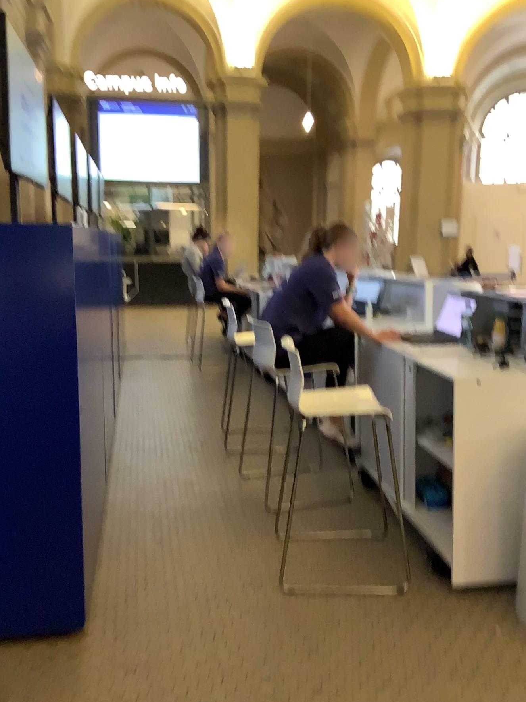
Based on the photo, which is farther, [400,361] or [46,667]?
[400,361]

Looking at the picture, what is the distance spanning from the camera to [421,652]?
7.36ft

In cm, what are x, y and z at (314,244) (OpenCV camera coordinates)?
(28, -57, 341)

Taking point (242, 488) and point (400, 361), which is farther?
point (242, 488)

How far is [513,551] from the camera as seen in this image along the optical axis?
2.64 m

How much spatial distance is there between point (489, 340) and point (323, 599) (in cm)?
162

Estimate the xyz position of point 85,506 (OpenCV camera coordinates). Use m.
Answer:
(-0.89, 0.78, 3.20)

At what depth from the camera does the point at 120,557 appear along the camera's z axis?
288 centimetres

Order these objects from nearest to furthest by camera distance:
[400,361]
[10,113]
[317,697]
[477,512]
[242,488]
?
[317,697]
[10,113]
[477,512]
[400,361]
[242,488]

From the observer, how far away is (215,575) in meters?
2.74

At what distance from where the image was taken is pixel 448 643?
229cm

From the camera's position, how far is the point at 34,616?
2.25 meters

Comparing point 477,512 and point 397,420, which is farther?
point 397,420

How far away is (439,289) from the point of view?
411 cm

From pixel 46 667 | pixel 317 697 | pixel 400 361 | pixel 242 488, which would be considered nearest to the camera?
pixel 317 697

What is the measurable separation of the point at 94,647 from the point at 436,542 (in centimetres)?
148

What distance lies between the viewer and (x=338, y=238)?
345 centimetres

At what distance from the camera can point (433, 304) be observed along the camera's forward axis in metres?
4.11

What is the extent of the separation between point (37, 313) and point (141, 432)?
8.47ft

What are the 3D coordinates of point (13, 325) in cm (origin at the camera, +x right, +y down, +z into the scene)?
(-85, -9, 217)

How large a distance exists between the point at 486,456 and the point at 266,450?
6.74 feet

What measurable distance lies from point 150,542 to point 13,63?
2.11 meters

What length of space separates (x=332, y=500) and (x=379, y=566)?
753 mm
